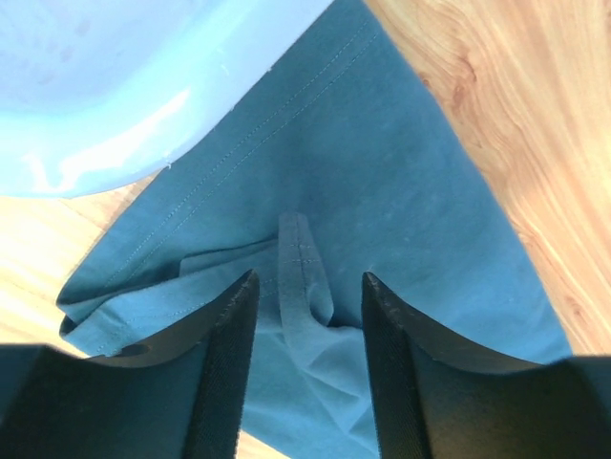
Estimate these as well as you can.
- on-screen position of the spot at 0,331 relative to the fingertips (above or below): below
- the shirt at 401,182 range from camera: 18cm
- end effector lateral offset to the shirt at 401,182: 4cm to the right
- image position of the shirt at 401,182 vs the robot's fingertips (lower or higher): higher
